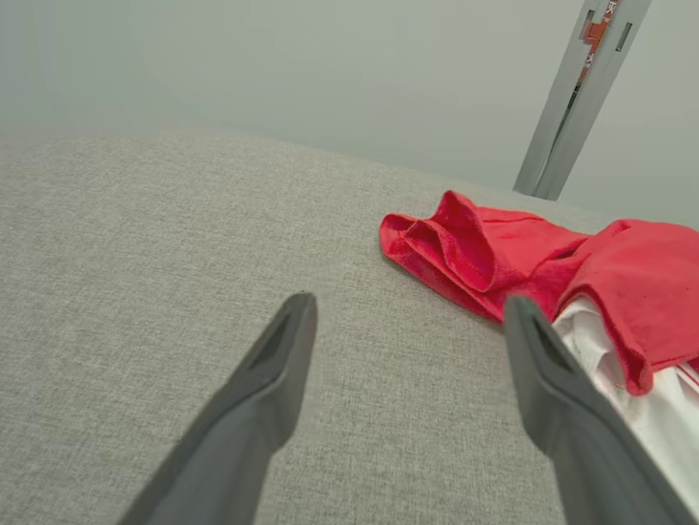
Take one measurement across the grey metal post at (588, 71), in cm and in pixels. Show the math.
Actual size ≈ 7.8 cm
Edges: (562, 60), (613, 82)
Size in pixels = √((613 - 562)² + (82 - 60)²) = 56 px
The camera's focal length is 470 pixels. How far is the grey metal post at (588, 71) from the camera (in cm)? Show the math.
Depth = focal length × actual size / size in pixels = 470 × 7.8 / 56 = 65.5 cm
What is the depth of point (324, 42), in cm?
62.1
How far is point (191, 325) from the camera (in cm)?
21.1
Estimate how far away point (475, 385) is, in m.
0.215
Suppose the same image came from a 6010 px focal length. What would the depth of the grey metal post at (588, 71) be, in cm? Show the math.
Depth = focal length × actual size / size in pixels = 6010 × 7.8 / 56 = 837.1 cm
